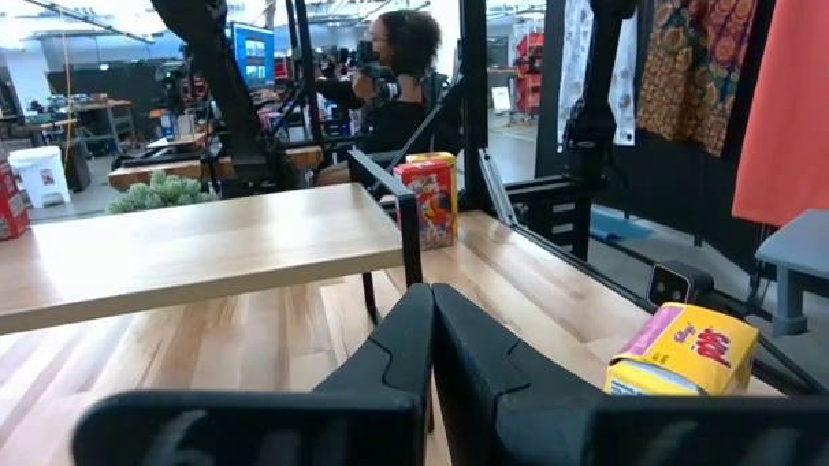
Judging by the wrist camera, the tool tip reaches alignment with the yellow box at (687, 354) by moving down.
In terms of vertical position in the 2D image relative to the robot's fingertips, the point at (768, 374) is further down.
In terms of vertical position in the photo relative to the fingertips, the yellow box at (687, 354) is further down.
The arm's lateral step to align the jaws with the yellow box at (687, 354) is 12 cm to the right.
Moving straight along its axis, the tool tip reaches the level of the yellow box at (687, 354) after 6 cm.
